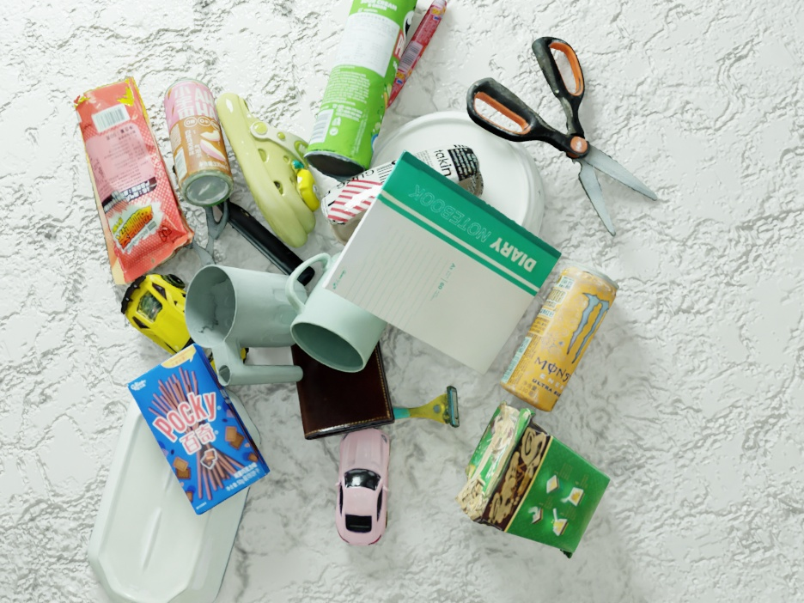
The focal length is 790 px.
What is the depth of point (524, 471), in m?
0.709
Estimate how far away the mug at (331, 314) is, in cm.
80.1
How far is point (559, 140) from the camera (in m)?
0.803
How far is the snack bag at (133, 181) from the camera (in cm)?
88.2
